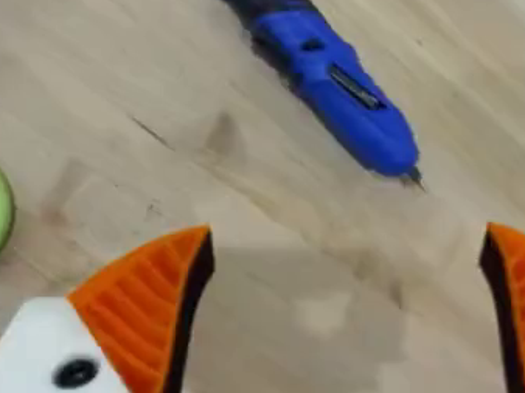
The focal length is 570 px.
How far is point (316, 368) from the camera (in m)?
0.432
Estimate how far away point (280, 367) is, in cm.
42.3
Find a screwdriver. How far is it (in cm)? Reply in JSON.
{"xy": [317, 56], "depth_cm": 40.2}
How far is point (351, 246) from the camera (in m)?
0.448
